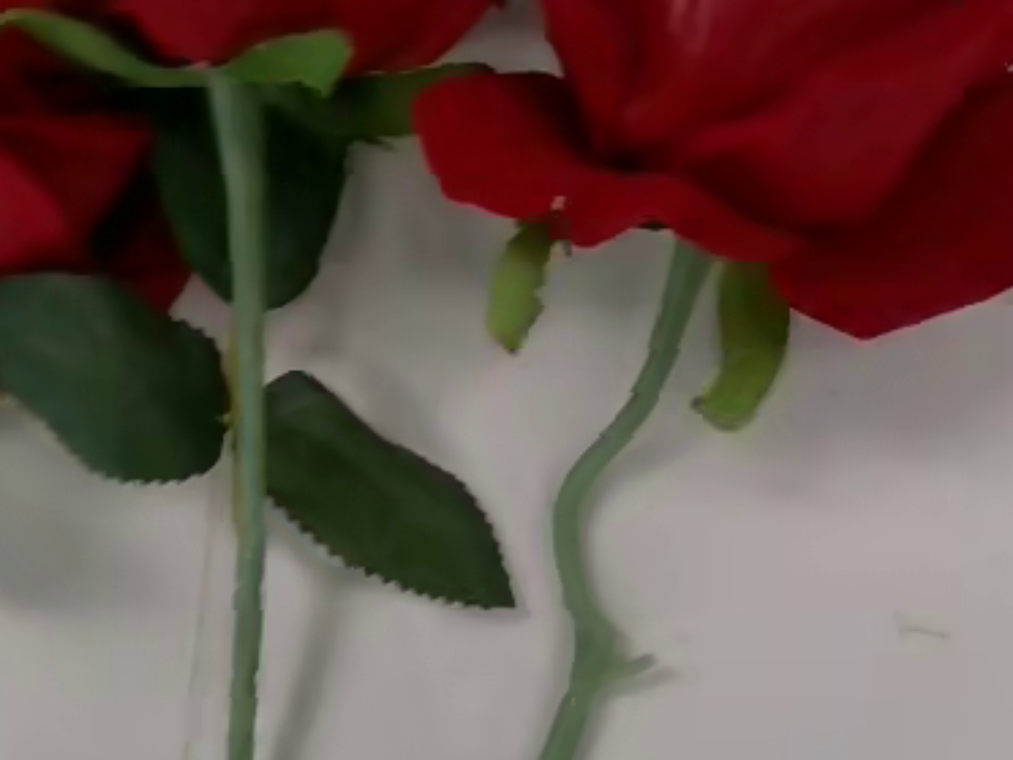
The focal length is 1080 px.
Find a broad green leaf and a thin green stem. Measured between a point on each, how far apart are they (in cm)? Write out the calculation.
Broad green leaf: at (363, 499), depth ≈ 19.4 cm
Thin green stem: at (600, 657), depth ≈ 18.6 cm
Offset across the image ≈ 4.9 cm
Depth offset = 19.4 - 18.6 = 0.8 cm
Straight-line distance = √(offset across the image² + depth offset²) = √(4.9² + 0.8²) = 5.0 cm
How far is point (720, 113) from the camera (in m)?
0.124
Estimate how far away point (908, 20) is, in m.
0.118
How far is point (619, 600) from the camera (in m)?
0.185
